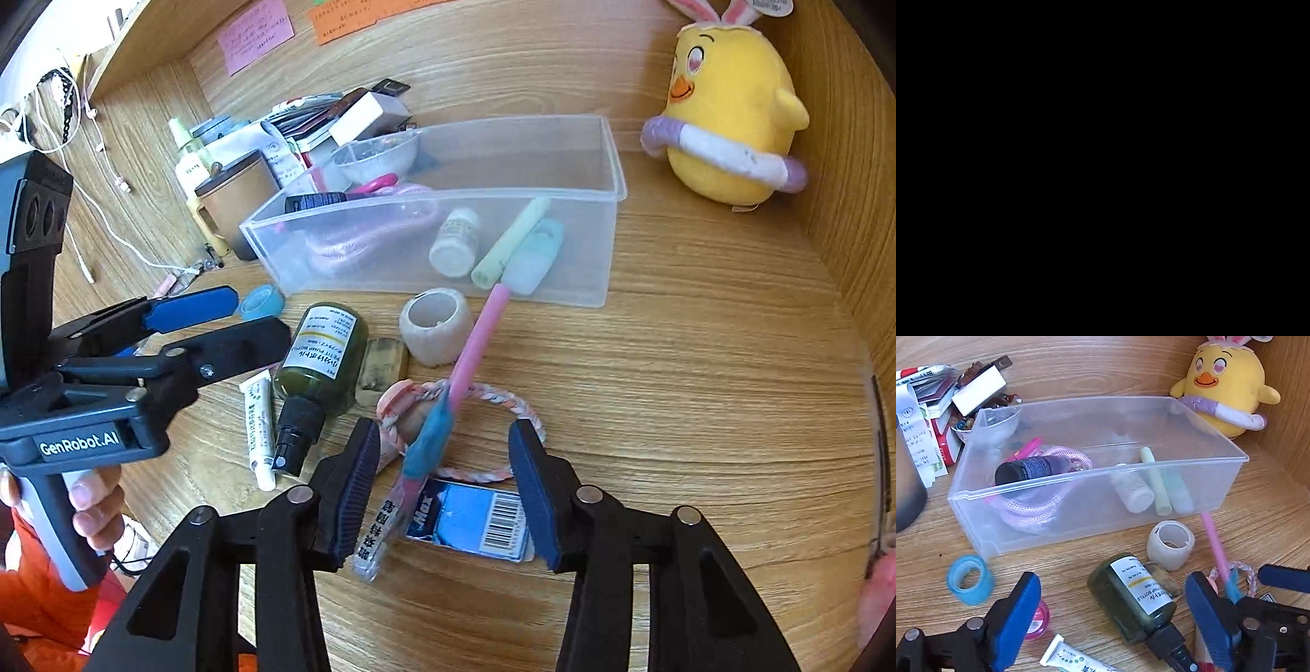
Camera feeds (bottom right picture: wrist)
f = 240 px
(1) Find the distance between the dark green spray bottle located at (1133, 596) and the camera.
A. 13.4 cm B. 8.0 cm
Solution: A
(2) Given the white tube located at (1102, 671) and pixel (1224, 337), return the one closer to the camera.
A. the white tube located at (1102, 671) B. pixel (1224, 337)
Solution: A
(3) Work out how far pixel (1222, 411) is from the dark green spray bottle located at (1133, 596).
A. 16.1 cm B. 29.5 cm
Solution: B
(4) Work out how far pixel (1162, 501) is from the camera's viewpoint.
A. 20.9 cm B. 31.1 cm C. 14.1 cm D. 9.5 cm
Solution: A
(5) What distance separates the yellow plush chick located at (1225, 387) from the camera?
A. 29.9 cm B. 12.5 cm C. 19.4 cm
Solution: A
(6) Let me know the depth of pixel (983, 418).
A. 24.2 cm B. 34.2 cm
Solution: A
